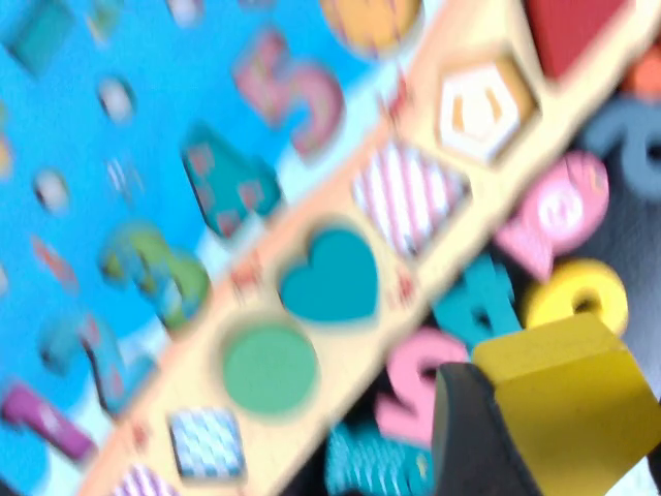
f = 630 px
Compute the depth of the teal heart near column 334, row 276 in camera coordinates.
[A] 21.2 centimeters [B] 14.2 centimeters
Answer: [A] 21.2 centimeters
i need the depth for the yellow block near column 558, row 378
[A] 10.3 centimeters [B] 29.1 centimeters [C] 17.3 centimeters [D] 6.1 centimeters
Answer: [A] 10.3 centimeters
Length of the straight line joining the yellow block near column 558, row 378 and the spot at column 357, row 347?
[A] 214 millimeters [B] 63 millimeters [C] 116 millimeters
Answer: [C] 116 millimeters
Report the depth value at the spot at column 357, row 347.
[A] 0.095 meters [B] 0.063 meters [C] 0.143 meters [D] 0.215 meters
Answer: [D] 0.215 meters
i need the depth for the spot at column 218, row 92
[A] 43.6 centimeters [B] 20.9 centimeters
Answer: [B] 20.9 centimeters
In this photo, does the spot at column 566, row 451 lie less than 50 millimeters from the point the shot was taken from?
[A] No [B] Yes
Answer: [A] No
